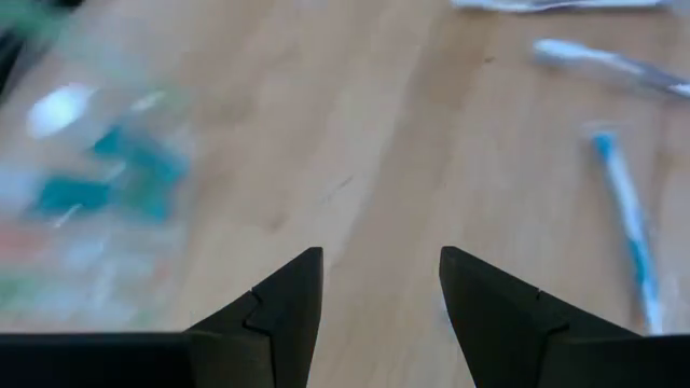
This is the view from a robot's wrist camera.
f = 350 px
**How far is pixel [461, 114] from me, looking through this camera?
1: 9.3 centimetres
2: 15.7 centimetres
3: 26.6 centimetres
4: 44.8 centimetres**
3: 26.6 centimetres

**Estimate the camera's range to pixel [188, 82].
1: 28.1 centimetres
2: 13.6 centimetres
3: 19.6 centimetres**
1: 28.1 centimetres

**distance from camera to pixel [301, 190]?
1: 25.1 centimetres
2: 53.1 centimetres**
1: 25.1 centimetres

